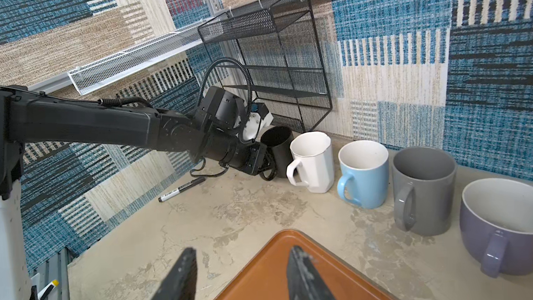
Before I do anything, I need to know how wide the white mug located at (310,147) is.
0.085 m

What's the camera's distance to the black mug located at (278,137)?
0.596 m

Measure the straight-line distance from the black mug located at (278,137) to the white mug located at (310,147).
0.092 m

please estimate depth for the white mug located at (310,147)
0.534 m

